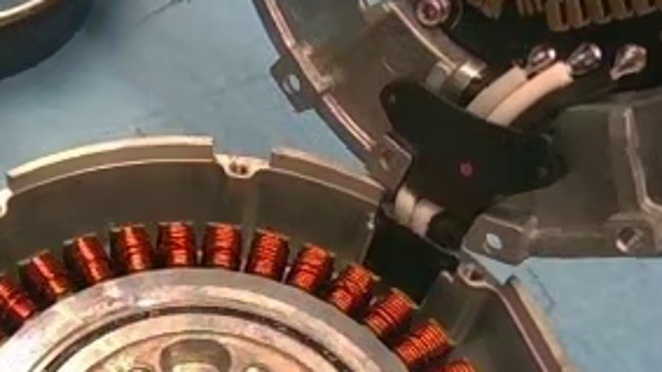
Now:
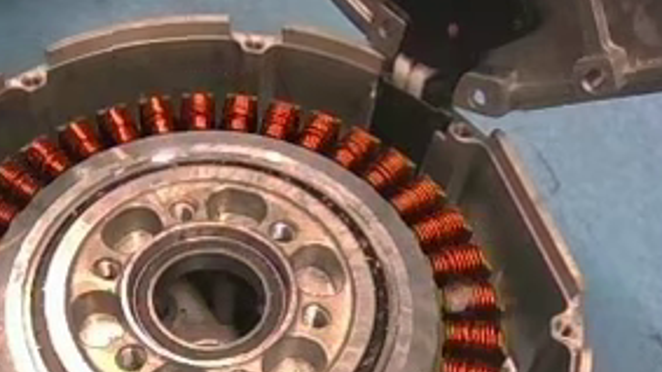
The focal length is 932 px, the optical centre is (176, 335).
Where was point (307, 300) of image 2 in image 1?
out of view
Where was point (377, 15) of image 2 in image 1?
[379, 144]
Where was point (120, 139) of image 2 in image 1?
[92, 277]
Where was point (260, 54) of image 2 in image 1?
[245, 180]
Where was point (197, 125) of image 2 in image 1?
[177, 260]
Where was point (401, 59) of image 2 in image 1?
[404, 193]
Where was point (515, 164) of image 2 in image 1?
[536, 319]
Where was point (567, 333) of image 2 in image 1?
out of view
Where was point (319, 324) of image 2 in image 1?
out of view
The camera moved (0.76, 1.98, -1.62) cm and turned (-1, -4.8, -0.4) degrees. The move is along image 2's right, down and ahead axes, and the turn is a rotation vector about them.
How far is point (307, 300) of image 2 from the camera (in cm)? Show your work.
In image 1: out of view, so can't triangulate
Depth by eye ~ 12.4 cm
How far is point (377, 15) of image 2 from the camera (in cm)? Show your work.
In image 1: (379, 144)
Lens distortion: small
Corrected for the turn = (379, 144) rotated by (1, 4.8, 0.4) degrees = (465, 124)
Shift in y = 124 - 15 = 109 px
Pixels from centre = 124 - 335 = -211 px
Depth = (focal length * move down - pixels from centre * move ahead) / shift = (932 * 1.98 - (-211) * (-1.62)) / 109 = (1845.36 - 341.82) / 109 = 1503.54 / 109 = 13.8 cm
